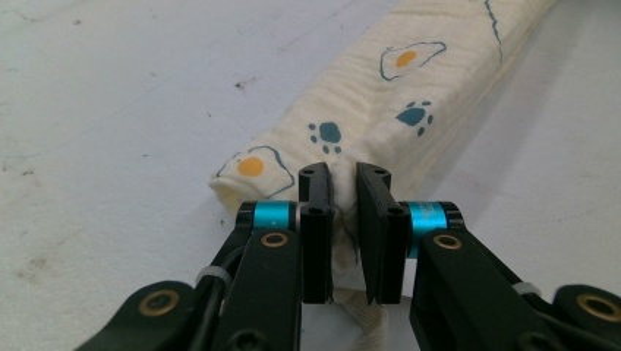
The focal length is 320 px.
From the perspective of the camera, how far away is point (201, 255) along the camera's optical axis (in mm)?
125

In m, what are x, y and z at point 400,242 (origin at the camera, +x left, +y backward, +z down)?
(-0.022, -0.076, 0.016)

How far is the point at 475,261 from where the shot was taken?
0.06 meters

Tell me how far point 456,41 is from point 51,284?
213 millimetres

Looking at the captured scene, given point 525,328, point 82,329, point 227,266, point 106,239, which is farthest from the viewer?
point 106,239

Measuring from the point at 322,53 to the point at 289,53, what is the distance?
2.2cm

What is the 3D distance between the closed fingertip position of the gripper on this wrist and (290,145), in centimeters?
3.2

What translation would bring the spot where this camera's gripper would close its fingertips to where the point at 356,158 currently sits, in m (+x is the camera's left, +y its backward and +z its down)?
(-0.006, -0.002, -0.012)

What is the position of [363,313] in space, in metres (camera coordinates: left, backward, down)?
(-0.016, -0.092, 0.041)

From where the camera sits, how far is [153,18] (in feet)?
0.78

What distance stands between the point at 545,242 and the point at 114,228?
0.17 metres

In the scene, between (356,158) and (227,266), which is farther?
(356,158)

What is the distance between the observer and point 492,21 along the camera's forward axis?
173mm

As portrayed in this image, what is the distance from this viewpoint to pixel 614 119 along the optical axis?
161 millimetres

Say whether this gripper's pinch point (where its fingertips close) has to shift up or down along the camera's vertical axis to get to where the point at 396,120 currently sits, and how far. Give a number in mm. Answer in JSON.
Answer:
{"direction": "up", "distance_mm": 28}

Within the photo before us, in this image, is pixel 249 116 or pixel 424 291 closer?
pixel 424 291

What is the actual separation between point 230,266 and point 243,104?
0.12 metres

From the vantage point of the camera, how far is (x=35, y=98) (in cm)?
18.7

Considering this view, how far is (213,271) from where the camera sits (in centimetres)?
6.5

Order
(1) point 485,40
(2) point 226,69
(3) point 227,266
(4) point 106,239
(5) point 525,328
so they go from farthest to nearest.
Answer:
(2) point 226,69 > (1) point 485,40 > (4) point 106,239 > (3) point 227,266 > (5) point 525,328

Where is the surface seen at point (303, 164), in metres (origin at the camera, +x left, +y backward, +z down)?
(0.002, -0.121, -0.004)

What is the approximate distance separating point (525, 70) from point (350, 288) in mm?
177

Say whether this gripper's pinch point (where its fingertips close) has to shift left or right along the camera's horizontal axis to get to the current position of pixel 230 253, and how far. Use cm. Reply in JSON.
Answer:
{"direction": "left", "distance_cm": 2.9}

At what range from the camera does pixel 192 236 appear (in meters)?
0.13

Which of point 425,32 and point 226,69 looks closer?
point 425,32

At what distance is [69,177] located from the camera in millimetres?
151

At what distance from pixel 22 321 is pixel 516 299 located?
0.499 feet
